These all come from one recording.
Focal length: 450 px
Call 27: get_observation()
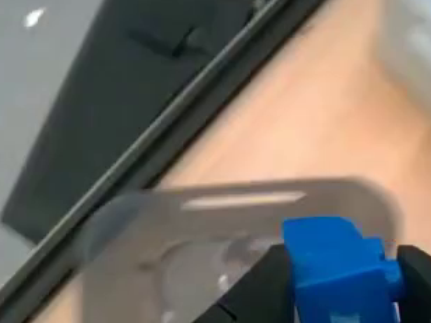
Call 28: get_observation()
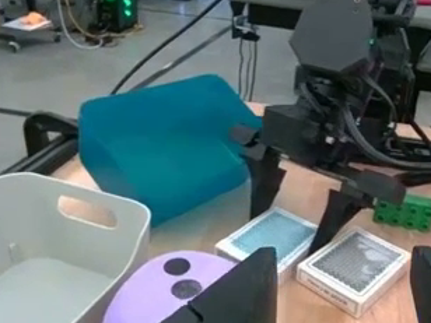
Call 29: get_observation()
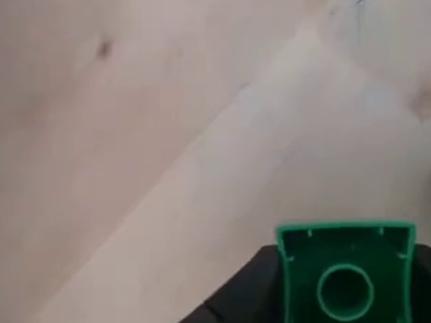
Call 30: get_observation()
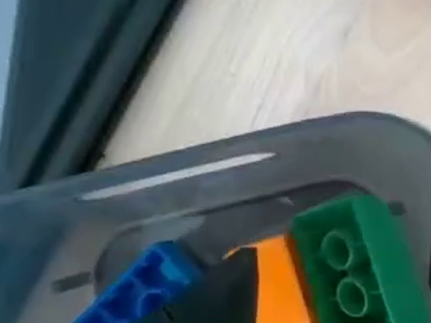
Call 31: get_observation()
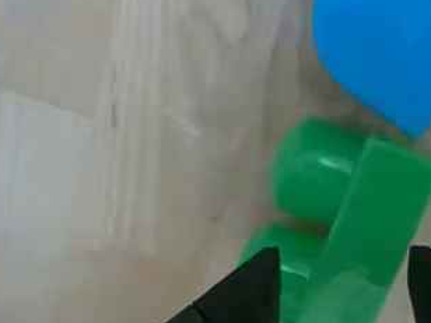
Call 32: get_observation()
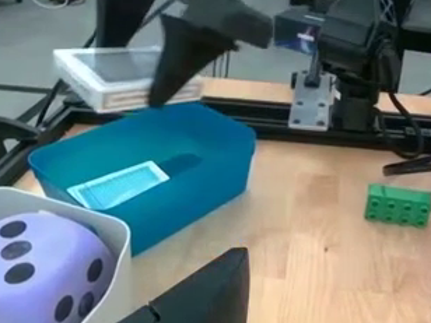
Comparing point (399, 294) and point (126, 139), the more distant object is point (126, 139).
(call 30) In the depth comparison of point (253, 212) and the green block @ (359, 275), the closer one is the green block @ (359, 275).
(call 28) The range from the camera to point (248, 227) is 44 centimeters.
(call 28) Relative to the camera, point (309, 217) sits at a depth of 48 centimeters.
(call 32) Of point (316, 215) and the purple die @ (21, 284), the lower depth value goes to the purple die @ (21, 284).
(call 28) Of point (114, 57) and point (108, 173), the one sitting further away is point (114, 57).
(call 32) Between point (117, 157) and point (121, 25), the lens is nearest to point (121, 25).
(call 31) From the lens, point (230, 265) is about 15 centimeters away.
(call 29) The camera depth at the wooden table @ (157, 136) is 14 centimeters.
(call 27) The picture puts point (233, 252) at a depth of 26 centimeters.
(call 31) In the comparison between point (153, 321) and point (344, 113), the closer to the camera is point (344, 113).
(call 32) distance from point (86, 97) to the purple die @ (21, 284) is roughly 13 centimeters
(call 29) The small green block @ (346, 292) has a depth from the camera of 9 centimeters.
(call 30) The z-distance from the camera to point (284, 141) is 17 centimeters.
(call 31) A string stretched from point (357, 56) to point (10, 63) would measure 11 centimeters.
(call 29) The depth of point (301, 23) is 13 centimeters.
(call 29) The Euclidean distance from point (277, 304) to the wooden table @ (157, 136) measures 7 centimeters.
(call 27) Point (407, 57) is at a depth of 25 centimeters.
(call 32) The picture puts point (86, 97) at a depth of 34 centimeters.
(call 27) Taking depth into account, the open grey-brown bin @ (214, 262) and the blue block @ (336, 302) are 18 centimeters apart.
